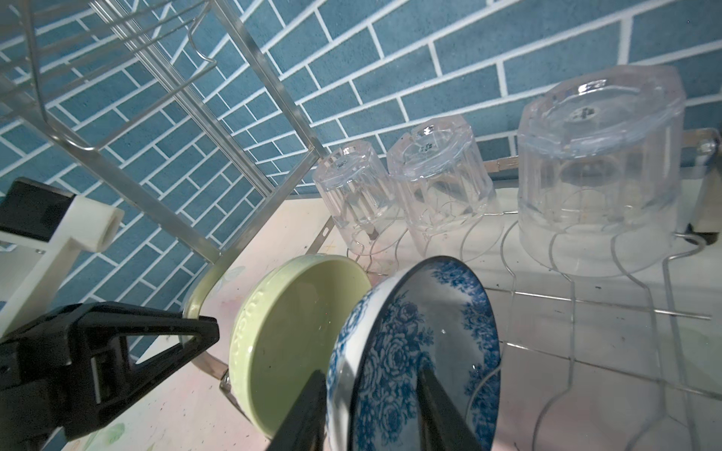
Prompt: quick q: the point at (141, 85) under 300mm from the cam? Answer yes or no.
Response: No

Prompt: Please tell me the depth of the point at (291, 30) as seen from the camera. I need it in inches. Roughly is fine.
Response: The point at (291, 30) appears at a camera distance of 14in.

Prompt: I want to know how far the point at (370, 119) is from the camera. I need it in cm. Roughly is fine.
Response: From where the picture was taken, the point at (370, 119) is about 39cm away.

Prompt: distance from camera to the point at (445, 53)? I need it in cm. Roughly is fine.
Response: The estimated depth of the point at (445, 53) from the camera is 28cm.

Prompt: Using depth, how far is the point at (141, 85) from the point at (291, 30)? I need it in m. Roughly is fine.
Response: The actual distance between the point at (141, 85) and the point at (291, 30) is close to 0.41m.

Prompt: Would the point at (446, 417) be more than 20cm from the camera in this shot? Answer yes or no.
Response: No

